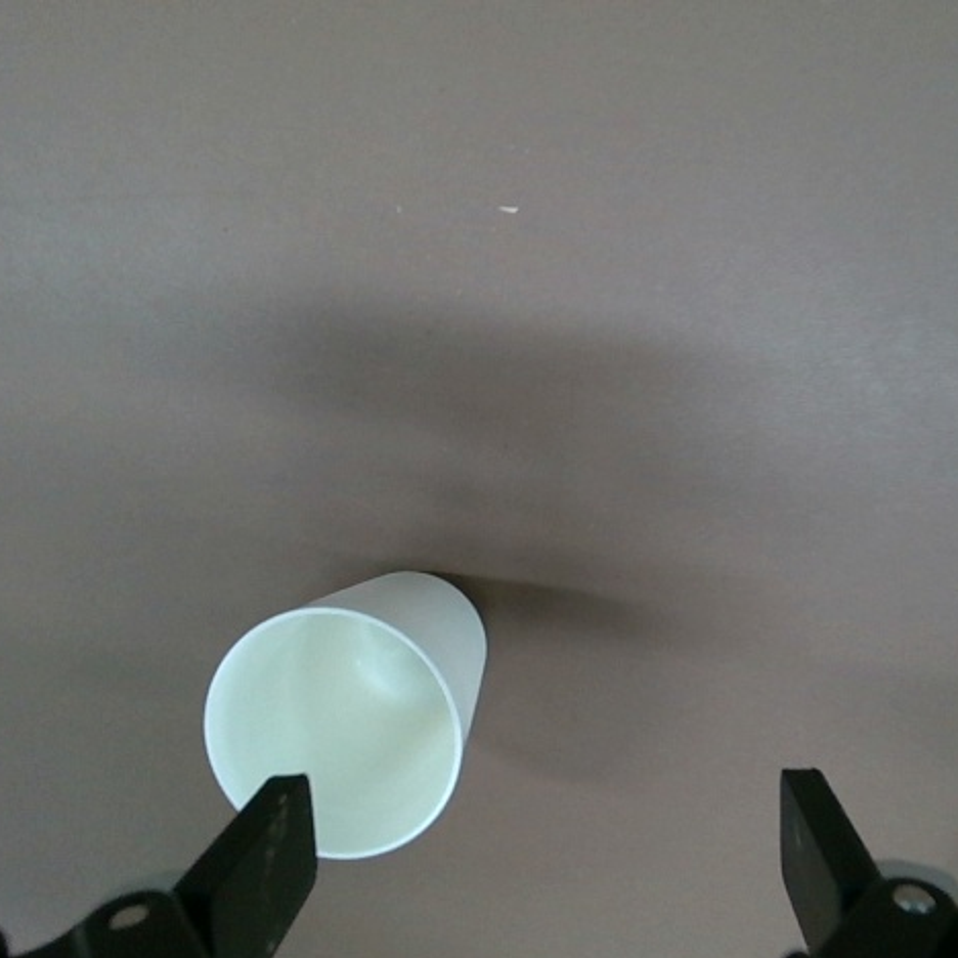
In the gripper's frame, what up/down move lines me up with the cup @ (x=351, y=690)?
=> For the arm to point straight at the cup @ (x=351, y=690), its up/down shift in gripper coordinates is 2.6 centimeters down.
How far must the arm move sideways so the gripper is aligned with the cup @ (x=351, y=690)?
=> The TCP must translate sideways to align with the cup @ (x=351, y=690), by 7.8 centimeters to the left.
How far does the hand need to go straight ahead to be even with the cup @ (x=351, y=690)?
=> The approach-axis offset between the TCP and the cup @ (x=351, y=690) is 12.3 centimeters.
